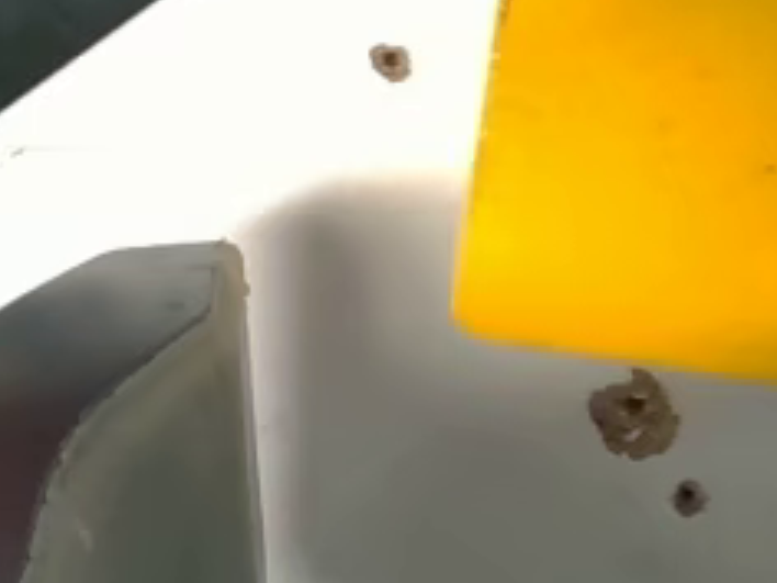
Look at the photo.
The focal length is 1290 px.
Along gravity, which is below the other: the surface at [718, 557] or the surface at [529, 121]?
The surface at [718, 557]

